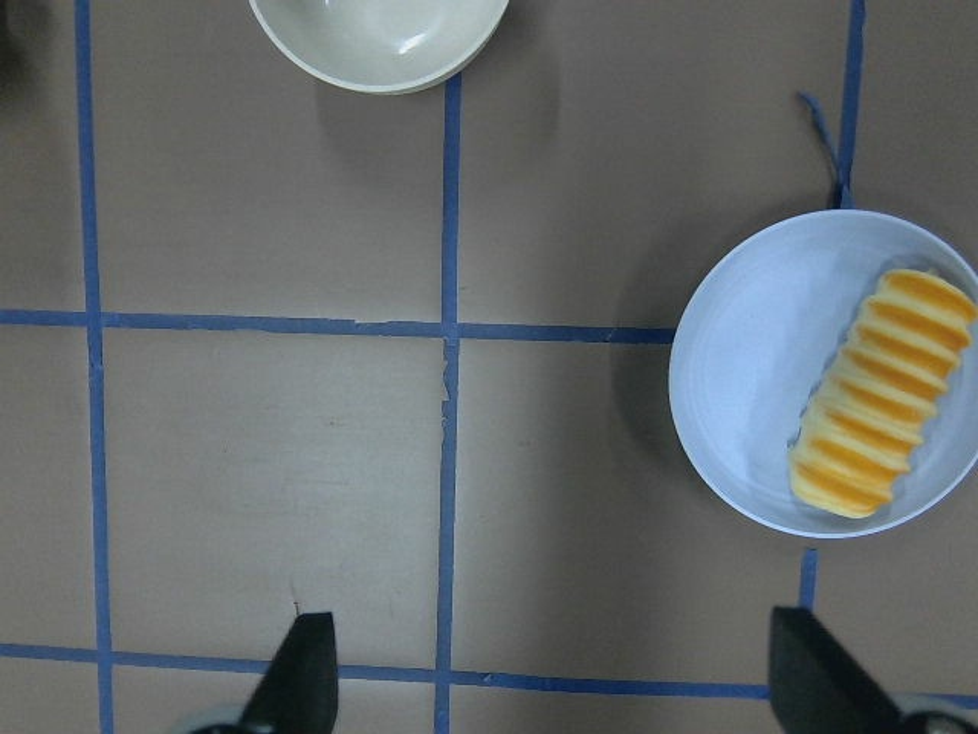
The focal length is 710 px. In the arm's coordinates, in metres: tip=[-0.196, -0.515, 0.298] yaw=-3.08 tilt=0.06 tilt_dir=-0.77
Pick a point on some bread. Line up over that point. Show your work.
Bread: pixel (874, 401)
Spot straight below the gripper: (536, 426)
Error right in the image ≈ 0.196 m
Error up in the image ≈ 0.018 m
Image right, in the arm's axes = (cos(yaw), sin(yaw)) = (cos(-3.08), sin(-3.08)) = (-0.998, -0.062)
Image up, in the arm's axes = (-sin(yaw), cos(yaw)) = (0.062, -0.998)
Move = error right · image right + error up · image up = 0.196 · (-0.998, -0.062) + 0.018 · (0.062, -0.998) = (-0.194, -0.030) m
New position = tip + move = (-0.196, -0.515) + (-0.194, -0.030) = (-0.390, -0.545) m
Length of the move = √((-0.194)² + (-0.030)²) = 0.196 m
Already lined up (within 0.02 m)? 0.196 ≥ 0.02, so no
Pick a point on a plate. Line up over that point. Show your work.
Plate: pixel (378, 46)
Spot straight below the gripper: (536, 426)
Error right in the image ≈ -0.092 m
Error up in the image ≈ 0.239 m
Image right, in the arm's axes = (cos(yaw), sin(yaw)) = (cos(-3.08), sin(-3.08)) = (-0.998, -0.062)
Image up, in the arm's axes = (-sin(yaw), cos(yaw)) = (0.062, -0.998)
Move = error right · image right + error up · image up = -0.092 · (-0.998, -0.062) + 0.239 · (0.062, -0.998) = (0.107, -0.233) m
New position = tip + move = (-0.196, -0.515) + (0.107, -0.233) = (-0.089, -0.748) m
Length of the move = √(0.107² + (-0.233)²) = 0.256 m
Already lined up (within 0.02 m)? 0.256 ≥ 0.02, so no
